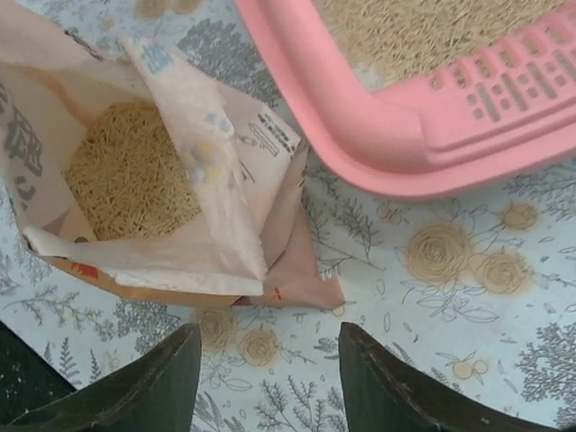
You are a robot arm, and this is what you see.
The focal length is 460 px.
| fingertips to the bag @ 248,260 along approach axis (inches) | 2 |
